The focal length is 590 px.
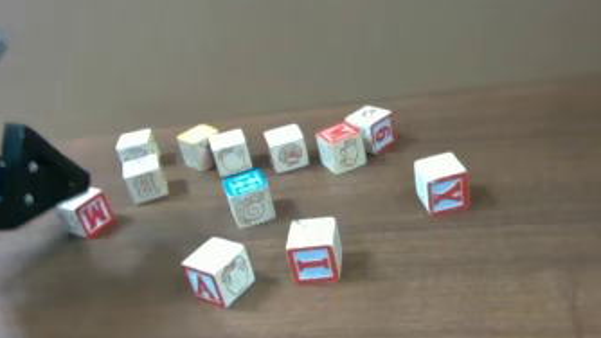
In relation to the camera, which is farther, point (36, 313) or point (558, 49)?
point (558, 49)

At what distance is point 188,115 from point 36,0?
18.4 cm

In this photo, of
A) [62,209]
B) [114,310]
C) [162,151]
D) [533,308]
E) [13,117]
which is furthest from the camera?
[13,117]

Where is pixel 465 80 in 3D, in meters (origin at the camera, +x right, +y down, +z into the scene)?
(0.164, -0.088, 0.577)

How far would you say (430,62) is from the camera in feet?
1.883

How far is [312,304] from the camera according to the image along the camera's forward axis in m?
0.353

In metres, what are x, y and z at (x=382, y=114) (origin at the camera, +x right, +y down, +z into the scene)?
(0.070, -0.046, 0.497)

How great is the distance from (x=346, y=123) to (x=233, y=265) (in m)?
0.186

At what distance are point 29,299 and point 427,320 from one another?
28.2 cm

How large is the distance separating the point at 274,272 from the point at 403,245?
8.8 centimetres

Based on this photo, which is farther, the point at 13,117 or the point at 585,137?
the point at 13,117

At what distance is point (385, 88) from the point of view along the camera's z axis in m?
0.596

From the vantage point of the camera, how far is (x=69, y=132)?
0.681 metres

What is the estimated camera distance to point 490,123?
1.663 feet

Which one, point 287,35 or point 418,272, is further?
point 287,35

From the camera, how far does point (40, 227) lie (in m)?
0.513

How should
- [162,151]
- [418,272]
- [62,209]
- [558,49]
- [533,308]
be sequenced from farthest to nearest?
[162,151] > [558,49] > [62,209] > [418,272] > [533,308]

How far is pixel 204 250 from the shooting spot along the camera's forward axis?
1.229 ft

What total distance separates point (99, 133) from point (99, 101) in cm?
4.0

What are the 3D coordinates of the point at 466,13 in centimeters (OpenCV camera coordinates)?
(15.6, -14.5, 54.4)

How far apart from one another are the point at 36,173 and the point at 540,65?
449mm

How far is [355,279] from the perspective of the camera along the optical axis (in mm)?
364

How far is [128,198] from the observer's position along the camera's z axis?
1.722ft
